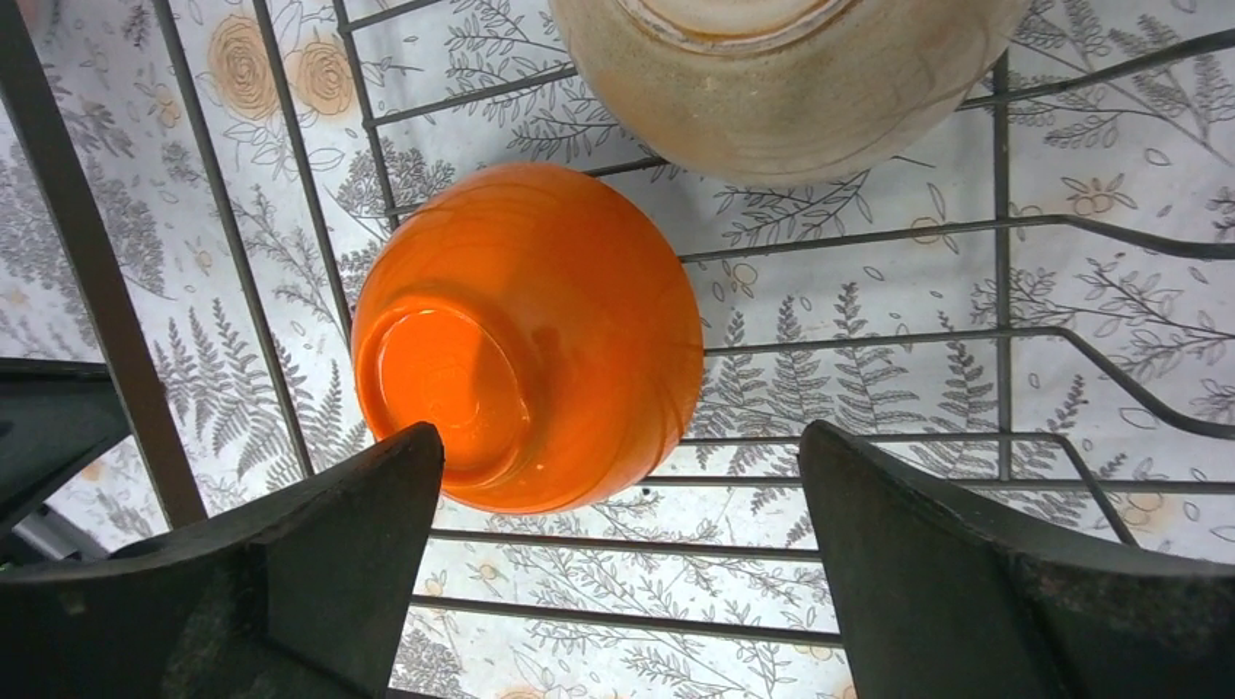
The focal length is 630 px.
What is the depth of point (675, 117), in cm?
13.2
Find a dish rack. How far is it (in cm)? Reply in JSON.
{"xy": [37, 120], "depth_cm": 14.4}
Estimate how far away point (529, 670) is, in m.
0.305
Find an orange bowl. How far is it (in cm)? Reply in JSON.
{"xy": [529, 334], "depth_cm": 16.3}
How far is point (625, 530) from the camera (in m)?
0.260
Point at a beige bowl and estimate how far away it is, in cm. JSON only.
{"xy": [774, 91], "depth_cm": 11.8}
